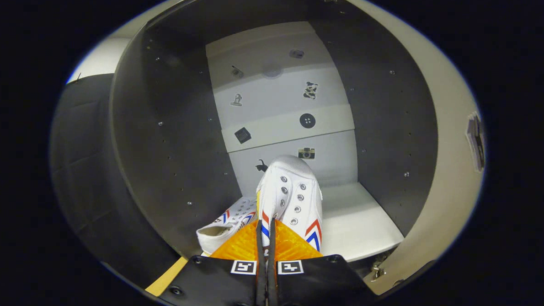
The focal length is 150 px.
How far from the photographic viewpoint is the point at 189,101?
0.26 meters

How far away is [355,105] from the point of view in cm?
28.3

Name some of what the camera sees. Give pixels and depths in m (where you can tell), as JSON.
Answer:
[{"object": "white shelf", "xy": [365, 218], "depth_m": 0.202}, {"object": "tan strip", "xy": [168, 278]}, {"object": "hinge", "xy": [376, 269]}, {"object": "cabinet door", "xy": [452, 173]}, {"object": "open shoe cabinet", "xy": [168, 141], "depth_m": 0.200}, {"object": "white canvas shoe", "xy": [292, 195]}]

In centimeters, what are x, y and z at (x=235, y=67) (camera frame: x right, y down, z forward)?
(-10.0, -27.5, 34.5)

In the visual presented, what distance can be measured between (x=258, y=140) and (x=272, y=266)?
32.7 centimetres

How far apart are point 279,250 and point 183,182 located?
0.20 metres

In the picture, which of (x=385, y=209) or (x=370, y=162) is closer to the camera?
(x=385, y=209)

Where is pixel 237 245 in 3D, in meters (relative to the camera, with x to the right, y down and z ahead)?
(-0.025, 0.076, 0.087)

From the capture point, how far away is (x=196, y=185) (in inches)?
9.54

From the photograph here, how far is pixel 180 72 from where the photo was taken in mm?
234

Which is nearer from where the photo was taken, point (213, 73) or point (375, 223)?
point (375, 223)

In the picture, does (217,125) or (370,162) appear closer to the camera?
(370,162)

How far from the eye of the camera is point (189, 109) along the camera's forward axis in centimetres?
26.5

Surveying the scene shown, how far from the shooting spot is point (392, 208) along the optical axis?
6.84 inches

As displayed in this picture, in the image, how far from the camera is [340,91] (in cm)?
31.3

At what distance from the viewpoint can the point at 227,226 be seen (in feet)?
0.68

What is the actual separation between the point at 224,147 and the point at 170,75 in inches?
9.80

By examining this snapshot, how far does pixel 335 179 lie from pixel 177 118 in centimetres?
39.2
